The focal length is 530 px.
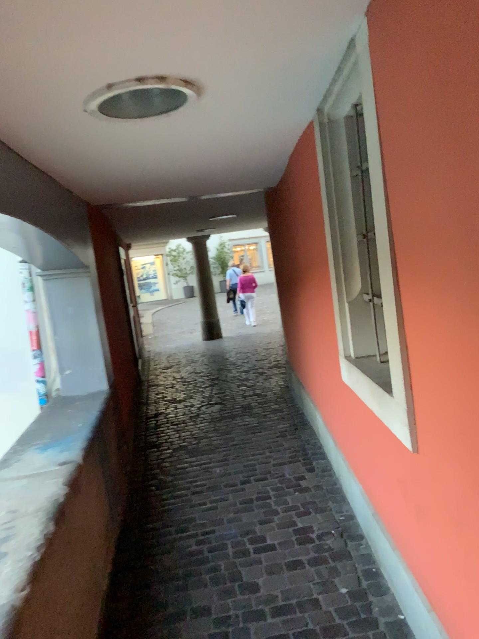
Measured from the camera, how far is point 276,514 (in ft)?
9.43

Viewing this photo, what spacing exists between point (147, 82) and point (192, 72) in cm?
14

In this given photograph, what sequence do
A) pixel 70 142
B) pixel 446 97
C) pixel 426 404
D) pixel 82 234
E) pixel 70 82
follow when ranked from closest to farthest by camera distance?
pixel 446 97 < pixel 426 404 < pixel 70 82 < pixel 70 142 < pixel 82 234

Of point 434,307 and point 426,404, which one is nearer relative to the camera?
point 434,307

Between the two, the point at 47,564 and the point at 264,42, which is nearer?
the point at 264,42

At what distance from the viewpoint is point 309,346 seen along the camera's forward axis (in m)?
3.64

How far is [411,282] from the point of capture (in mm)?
1404

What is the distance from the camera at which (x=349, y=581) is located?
2.21 metres

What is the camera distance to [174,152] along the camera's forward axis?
8.44 feet

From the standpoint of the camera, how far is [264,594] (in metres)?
2.21

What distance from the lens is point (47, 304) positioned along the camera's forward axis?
12.1 feet

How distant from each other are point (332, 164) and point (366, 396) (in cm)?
105

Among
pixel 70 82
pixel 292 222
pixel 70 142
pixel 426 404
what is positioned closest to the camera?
pixel 426 404

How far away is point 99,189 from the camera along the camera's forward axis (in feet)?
11.0

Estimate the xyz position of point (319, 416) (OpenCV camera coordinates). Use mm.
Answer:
(578, 745, 3803)

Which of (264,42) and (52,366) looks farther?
(52,366)

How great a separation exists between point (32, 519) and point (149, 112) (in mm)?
1452

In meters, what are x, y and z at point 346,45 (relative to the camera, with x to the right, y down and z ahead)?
(0.33, -0.82, 1.63)

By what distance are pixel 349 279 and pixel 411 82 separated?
4.35ft

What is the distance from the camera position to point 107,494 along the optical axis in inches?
106

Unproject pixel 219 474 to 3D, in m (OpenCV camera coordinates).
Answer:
(-0.12, 1.07, 3.53)

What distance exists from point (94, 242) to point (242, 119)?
1913mm

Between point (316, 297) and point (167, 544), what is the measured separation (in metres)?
1.57
